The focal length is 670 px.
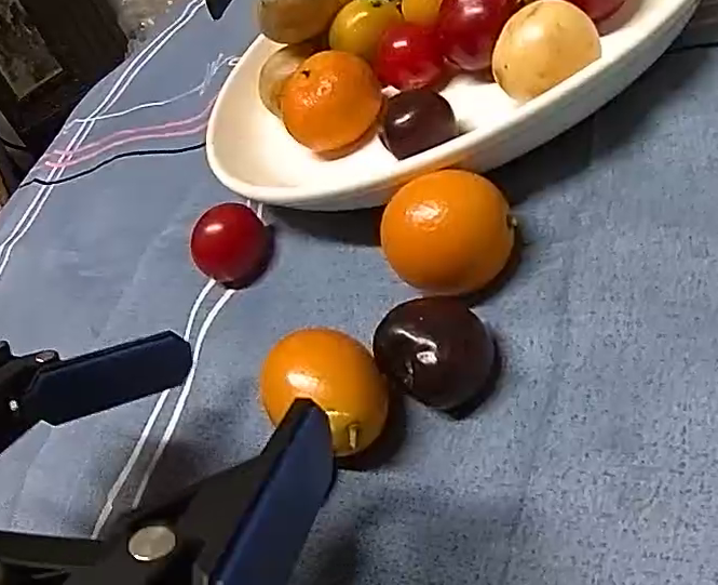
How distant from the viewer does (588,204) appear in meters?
0.192

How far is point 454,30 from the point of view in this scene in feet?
0.805

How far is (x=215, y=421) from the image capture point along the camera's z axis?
0.755 feet

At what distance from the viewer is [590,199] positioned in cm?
19.2

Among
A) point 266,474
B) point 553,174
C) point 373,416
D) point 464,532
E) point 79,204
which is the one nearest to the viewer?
point 266,474

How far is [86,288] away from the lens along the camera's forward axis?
14.19 inches

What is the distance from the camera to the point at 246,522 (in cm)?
8.9

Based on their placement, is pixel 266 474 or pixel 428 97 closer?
pixel 266 474

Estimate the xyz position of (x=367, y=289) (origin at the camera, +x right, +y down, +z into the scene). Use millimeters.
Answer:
(3, -1, 226)

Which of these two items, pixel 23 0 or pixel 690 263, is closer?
pixel 690 263

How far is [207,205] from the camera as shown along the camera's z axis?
13.20 inches

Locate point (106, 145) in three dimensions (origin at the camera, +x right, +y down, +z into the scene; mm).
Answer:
(-206, -109, 493)

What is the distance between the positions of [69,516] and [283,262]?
140 mm

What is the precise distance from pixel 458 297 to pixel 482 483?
0.203 ft

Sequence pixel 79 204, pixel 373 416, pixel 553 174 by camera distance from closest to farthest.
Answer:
pixel 373 416
pixel 553 174
pixel 79 204

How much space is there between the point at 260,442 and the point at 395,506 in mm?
60

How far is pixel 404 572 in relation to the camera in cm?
15.3

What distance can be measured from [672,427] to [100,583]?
120mm

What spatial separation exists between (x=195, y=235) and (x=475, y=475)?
161 mm

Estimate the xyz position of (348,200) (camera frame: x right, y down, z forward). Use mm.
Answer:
(-4, -30, 222)

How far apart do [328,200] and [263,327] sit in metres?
0.055

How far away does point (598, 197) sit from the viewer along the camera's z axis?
0.191m

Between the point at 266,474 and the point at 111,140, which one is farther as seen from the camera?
the point at 111,140
